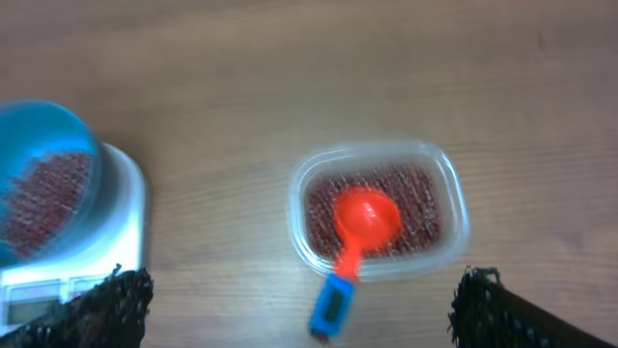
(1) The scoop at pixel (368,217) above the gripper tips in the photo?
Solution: Yes.
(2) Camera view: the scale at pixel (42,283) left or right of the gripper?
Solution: To bring the tool in line with the scale, nudge it left.
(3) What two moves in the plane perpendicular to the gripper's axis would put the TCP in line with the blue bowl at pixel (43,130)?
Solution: To center the blue bowl at pixel (43,130) on the tool axis, the gripper moves 11.6 in left and 1.2 in down.
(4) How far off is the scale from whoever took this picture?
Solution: The estimated depth of the scale from the camera is 13.4 in.
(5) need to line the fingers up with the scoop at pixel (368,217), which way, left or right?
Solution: Horizontally, the scoop at pixel (368,217) is offset from the gripper to the right.
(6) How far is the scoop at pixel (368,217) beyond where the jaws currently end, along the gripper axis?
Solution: In the gripper's forward direction, the gap from the tips to the scoop at pixel (368,217) measures 8.1 in.
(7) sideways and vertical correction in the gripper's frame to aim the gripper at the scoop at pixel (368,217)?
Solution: The in-plane displacement from the gripper axis to the scoop at pixel (368,217) amounts to 2.5 in right and 4.2 in down.
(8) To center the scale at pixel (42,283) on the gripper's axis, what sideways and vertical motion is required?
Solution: To center the scale at pixel (42,283) on the tool axis, the gripper moves 11.5 in left and 7.2 in down.
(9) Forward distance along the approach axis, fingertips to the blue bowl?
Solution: The gripper's remaining advance to be level with the blue bowl is 10.3 in.
